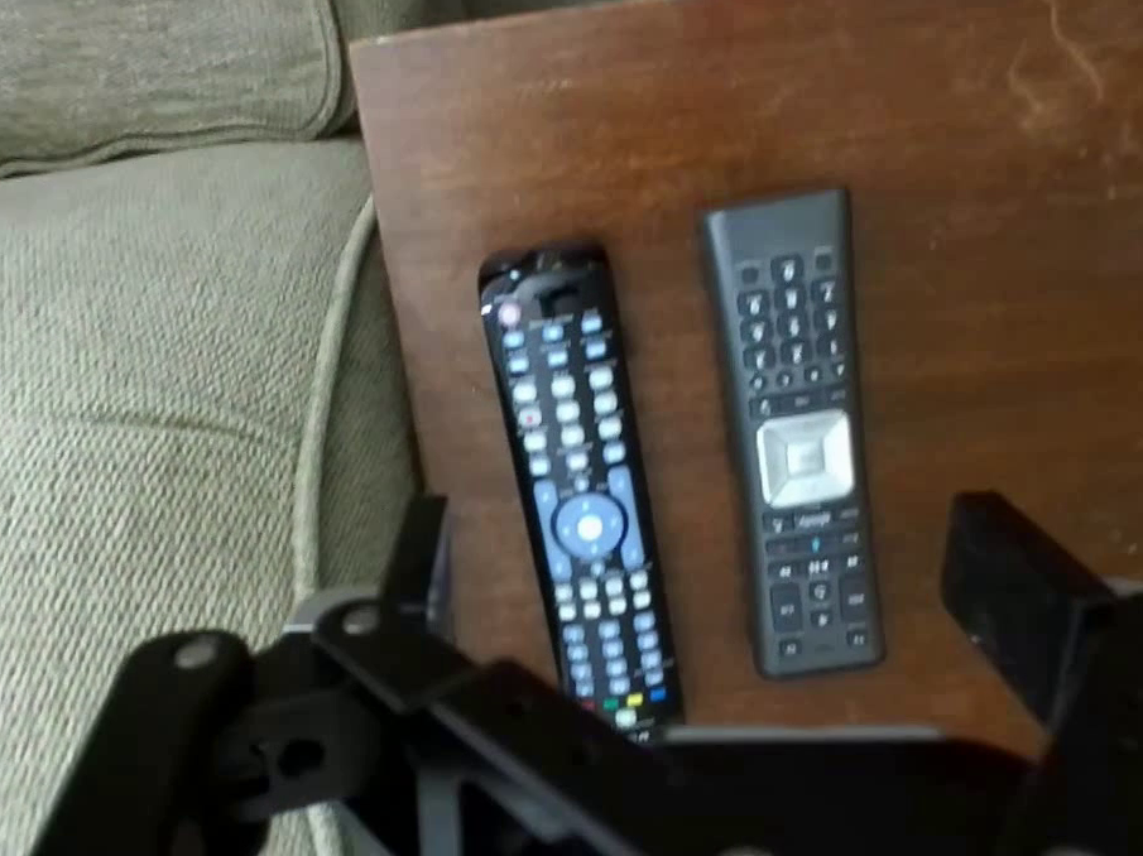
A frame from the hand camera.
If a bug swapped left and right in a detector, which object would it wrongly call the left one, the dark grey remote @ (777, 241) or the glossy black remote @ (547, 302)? The dark grey remote
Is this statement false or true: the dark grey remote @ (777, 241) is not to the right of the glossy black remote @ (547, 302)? False
